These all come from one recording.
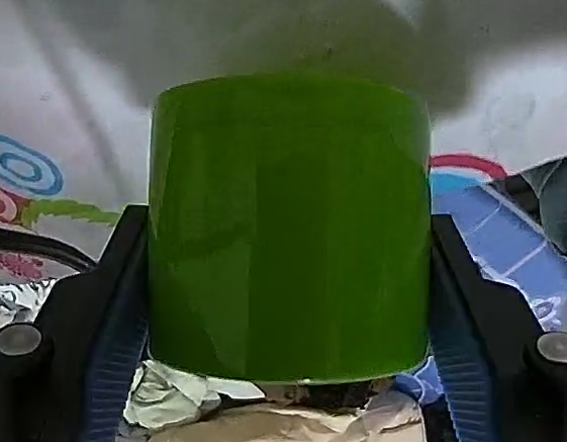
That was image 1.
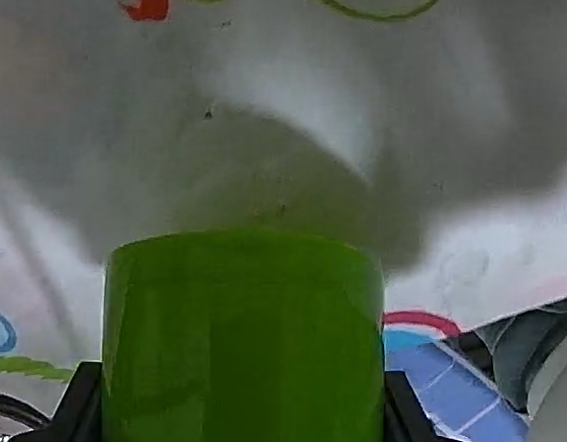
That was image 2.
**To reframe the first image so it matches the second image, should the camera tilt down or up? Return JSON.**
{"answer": "up"}

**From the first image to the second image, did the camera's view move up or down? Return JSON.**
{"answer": "up"}

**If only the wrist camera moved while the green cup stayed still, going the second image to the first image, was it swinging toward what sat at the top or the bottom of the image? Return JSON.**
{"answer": "the bottom"}

